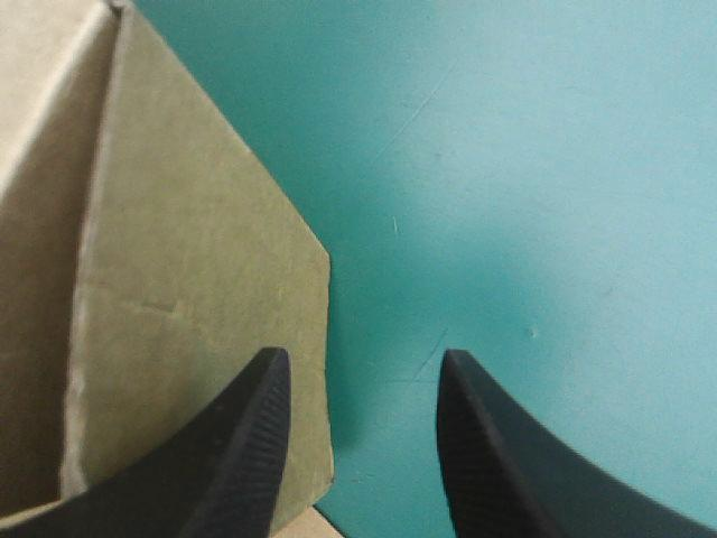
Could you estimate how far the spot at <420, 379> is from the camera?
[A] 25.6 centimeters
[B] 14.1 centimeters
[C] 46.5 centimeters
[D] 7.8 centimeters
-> [A] 25.6 centimeters
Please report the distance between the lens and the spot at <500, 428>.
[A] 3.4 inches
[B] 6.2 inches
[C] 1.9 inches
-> [A] 3.4 inches
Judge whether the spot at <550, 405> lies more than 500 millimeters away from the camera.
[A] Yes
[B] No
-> [B] No
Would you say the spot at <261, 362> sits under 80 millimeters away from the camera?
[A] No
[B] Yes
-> [A] No
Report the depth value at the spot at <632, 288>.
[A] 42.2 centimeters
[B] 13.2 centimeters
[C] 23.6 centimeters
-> [C] 23.6 centimeters
